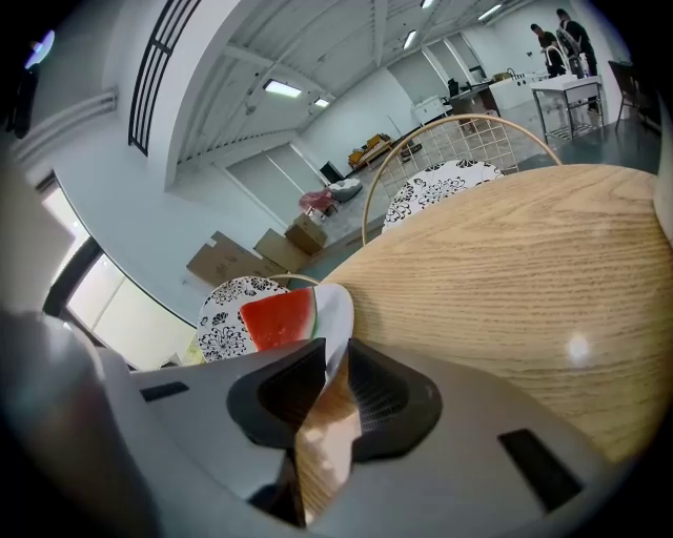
The estimated depth of the point at column 210, row 202 from the camera is 2.04m.
Taking depth into account, the point at column 327, row 212 and the point at column 210, row 202 are 2.64m apart.
Seen from the camera, the point at column 288, row 255 lies at a depth of 2.81m.
The point at column 241, row 188 sits 2.55m from the camera.
As the crow flies, the point at column 359, row 371 to the point at column 300, row 247 is 3.09m.
Seen from the camera, the point at column 327, row 212 lies at a depth of 3.99m.
The depth of the point at column 217, row 280 is 1.65m.
